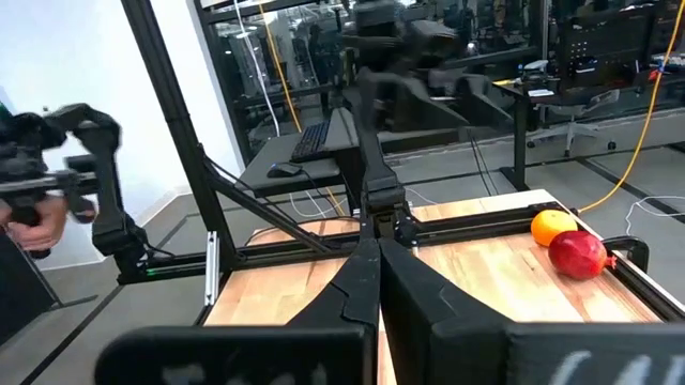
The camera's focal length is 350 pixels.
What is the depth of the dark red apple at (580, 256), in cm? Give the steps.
True size ≈ 7.7 cm
Edges: (564, 273), (598, 239)
Size in the image = sqrt((598 - 564)^2 + (273 - 239)^2) = 48 px
Depth = focal length * true size / size in the image = 350 * 7.7 / 48 = 56.1 cm
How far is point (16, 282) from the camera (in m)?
2.072
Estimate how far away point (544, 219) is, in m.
0.662
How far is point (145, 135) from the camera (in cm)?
306.3
